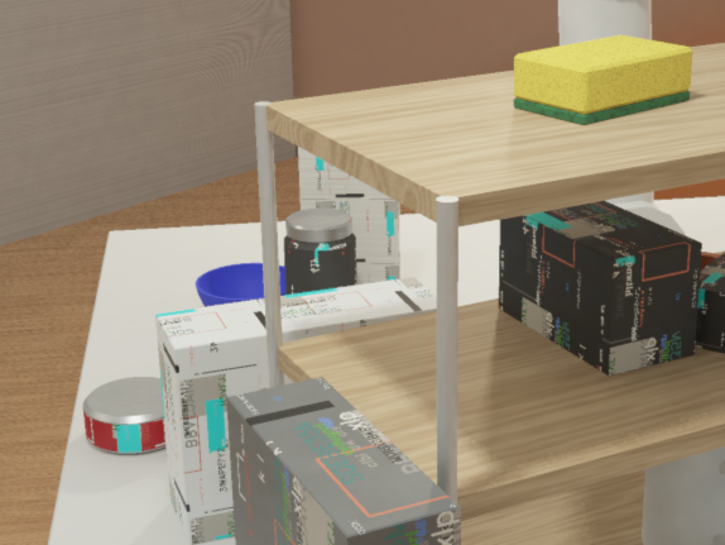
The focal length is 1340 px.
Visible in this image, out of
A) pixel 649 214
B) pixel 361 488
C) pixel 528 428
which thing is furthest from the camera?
pixel 649 214

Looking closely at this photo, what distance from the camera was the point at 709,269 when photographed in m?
0.861

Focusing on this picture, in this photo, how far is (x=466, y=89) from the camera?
0.832m

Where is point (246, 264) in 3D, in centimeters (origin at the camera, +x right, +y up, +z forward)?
(-12.0, 0.8, 139.0)

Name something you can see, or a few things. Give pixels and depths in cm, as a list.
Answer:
- sponge (601, 79): 73.7 cm
- box (601, 285): 79.6 cm
- mug (701, 510): 87.4 cm
- can (125, 416): 107.9 cm

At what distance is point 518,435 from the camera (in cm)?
73.8

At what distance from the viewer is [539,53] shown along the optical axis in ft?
2.528

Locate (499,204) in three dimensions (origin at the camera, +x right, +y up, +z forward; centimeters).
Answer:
(6.4, 3.2, 63.3)

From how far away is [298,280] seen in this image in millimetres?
1209

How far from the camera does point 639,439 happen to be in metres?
0.731

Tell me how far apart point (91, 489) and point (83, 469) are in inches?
1.38

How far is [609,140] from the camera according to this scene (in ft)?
2.326

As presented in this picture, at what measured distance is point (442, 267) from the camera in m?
0.626

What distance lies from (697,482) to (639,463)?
16.0 cm

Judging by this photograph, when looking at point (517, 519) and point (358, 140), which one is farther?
point (517, 519)

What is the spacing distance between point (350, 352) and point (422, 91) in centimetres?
16.9

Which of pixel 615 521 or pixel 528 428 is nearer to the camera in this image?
pixel 528 428

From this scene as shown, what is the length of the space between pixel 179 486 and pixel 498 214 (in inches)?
16.70
